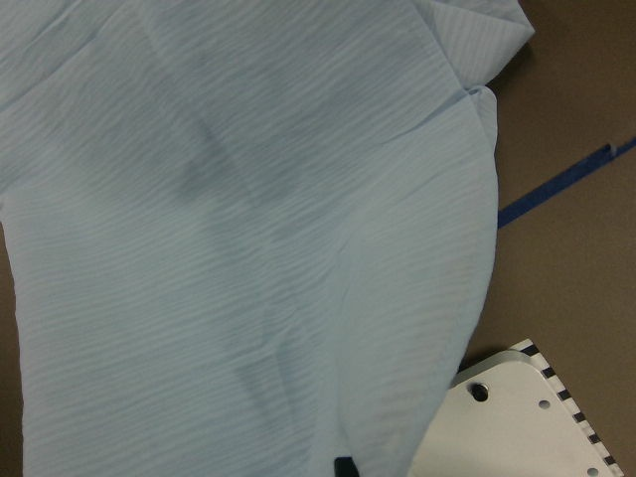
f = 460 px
**How much more remote from the camera is the spot at pixel (185, 100) than the spot at pixel (427, 217)? I need it in inches. Roughly is fine.**
3

**How much more remote from the camera is the spot at pixel (244, 252) than the spot at pixel (406, 215)? I need it in inches. Roughly is fine.**
3

**How much more remote from the camera is the spot at pixel (220, 195) than the spot at pixel (559, 37)? I need it in inches. Roughly is fine.**
3

**What's the range from the camera to the spot at pixel (554, 238)? I need it in inches. Roughly is fine.**
11

